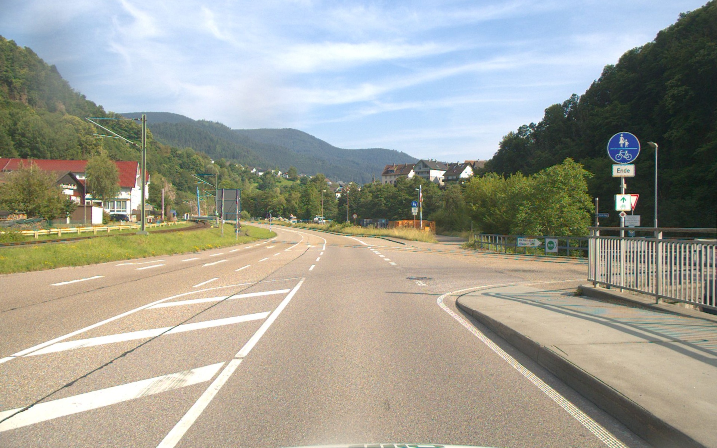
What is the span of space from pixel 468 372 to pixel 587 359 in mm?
1203

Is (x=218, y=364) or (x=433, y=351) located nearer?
(x=218, y=364)

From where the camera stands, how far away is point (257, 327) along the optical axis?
8.87 metres

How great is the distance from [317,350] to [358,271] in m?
12.6

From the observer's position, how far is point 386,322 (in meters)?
9.53

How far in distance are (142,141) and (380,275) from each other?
999 inches

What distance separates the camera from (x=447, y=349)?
24.5ft

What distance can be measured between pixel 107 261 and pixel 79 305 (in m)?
13.8

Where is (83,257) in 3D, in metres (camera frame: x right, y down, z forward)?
(-10.75, 1.36, 23.06)

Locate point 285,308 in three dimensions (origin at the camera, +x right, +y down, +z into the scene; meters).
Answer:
(-1.44, 1.53, 10.96)

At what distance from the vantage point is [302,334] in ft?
28.0

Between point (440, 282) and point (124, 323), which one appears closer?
point (124, 323)

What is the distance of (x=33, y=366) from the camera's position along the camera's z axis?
6.44m

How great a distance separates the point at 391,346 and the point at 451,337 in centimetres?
103

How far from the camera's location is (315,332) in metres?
8.59

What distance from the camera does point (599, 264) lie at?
12.3m

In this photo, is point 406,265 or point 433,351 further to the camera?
point 406,265

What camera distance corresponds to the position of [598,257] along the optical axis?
40.5 feet

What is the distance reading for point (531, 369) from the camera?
6.45 m

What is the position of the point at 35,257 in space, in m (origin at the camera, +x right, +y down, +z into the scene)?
(-11.05, 1.19, 20.26)

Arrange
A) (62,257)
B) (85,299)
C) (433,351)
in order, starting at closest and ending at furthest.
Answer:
(433,351), (85,299), (62,257)

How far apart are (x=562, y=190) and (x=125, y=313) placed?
4154 cm

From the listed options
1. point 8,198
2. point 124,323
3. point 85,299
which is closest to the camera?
point 124,323
